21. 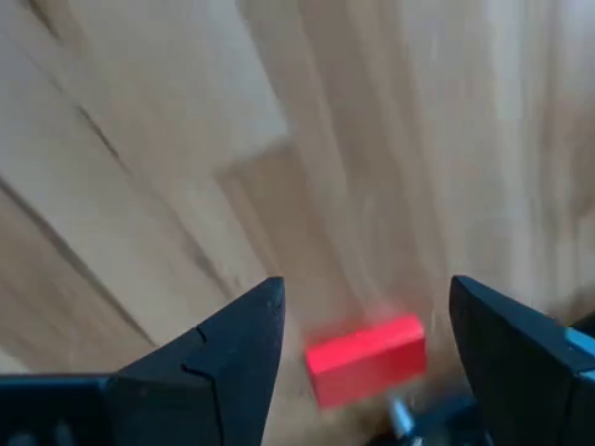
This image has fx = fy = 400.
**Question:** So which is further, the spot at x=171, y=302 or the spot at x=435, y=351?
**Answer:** The spot at x=435, y=351.

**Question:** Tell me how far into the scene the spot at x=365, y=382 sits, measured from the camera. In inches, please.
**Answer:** Approximately 7.9 inches.

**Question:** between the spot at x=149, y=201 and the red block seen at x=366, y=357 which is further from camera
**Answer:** The red block seen at x=366, y=357.

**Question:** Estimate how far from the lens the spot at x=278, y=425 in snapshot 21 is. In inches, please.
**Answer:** Approximately 8.7 inches.

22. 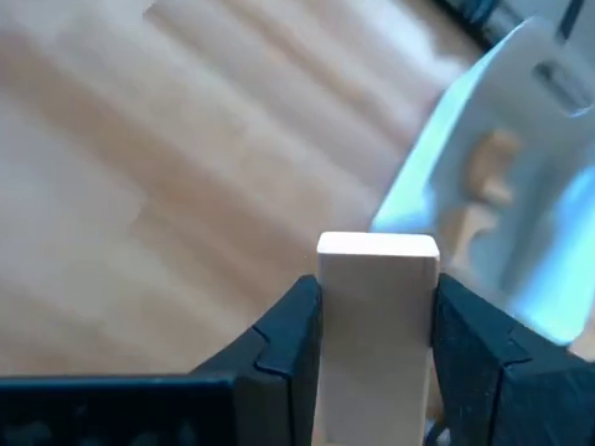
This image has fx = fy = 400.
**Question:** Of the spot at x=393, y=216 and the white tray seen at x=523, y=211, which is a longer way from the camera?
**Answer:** The white tray seen at x=523, y=211.

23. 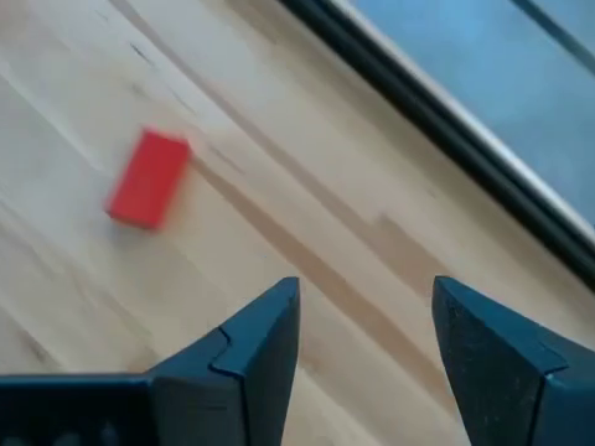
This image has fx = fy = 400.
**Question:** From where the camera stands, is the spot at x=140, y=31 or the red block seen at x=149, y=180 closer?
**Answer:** The red block seen at x=149, y=180.

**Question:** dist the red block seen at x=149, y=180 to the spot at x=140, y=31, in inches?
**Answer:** Approximately 4.8 inches.

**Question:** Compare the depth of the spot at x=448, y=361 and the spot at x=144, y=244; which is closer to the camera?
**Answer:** The spot at x=448, y=361.

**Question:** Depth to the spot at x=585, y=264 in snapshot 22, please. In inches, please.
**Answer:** Approximately 10.5 inches.

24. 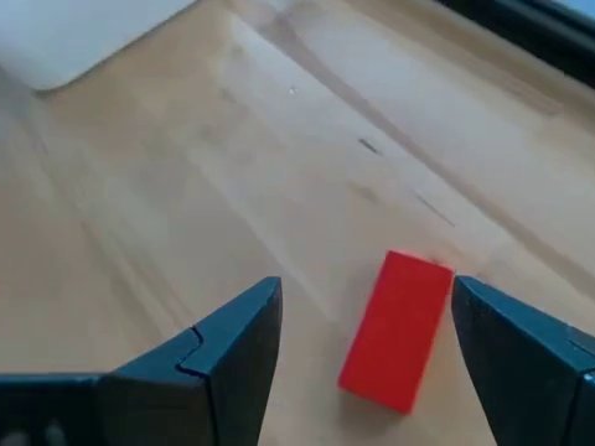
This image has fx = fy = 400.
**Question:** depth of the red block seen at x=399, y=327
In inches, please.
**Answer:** Approximately 6.3 inches.

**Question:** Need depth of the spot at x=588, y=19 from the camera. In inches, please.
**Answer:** Approximately 8.0 inches.

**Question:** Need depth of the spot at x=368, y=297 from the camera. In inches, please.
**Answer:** Approximately 7.2 inches.

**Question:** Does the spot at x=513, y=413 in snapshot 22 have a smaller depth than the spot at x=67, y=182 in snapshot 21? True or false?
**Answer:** True.

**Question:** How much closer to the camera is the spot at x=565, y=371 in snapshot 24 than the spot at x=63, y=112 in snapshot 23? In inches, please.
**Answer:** 8.8 inches.

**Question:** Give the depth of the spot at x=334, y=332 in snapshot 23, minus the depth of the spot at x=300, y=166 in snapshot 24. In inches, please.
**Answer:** 1.6 inches.

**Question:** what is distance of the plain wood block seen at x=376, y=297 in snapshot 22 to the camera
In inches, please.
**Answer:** Approximately 3.8 inches.

